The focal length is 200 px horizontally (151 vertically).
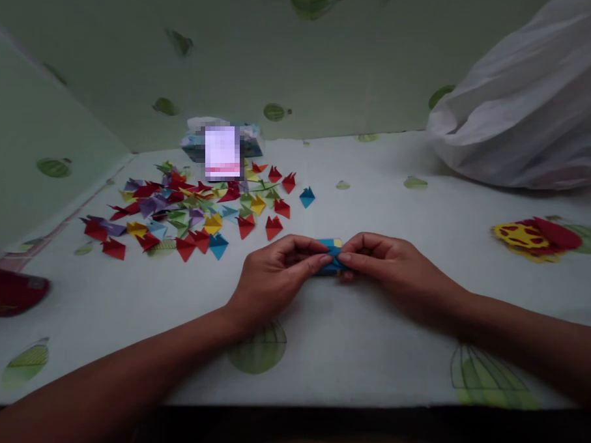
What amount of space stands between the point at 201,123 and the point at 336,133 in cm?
33.5

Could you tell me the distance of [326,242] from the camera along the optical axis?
0.956 ft

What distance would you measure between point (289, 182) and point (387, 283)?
29.6 cm

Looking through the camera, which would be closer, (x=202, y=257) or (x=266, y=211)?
(x=202, y=257)

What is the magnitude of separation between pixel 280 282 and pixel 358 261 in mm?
81

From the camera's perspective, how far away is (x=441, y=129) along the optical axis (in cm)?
30.4

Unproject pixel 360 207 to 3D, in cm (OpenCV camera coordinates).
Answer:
(11.4, -3.3, 35.0)

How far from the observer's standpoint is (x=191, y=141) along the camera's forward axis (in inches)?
18.37

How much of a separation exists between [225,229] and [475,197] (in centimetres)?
43.2

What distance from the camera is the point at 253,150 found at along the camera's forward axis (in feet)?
1.602

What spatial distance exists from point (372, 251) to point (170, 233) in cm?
32.7

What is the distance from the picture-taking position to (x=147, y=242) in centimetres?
33.5

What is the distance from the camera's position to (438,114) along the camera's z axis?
297mm

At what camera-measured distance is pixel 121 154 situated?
0.573m

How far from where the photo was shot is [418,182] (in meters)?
0.379

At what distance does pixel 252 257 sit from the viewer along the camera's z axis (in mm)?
198

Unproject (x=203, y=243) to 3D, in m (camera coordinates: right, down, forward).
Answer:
(-0.143, 0.047, 0.323)

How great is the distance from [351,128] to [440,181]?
0.313 m

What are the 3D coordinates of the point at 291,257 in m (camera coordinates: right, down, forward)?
(-0.004, 0.056, 0.235)
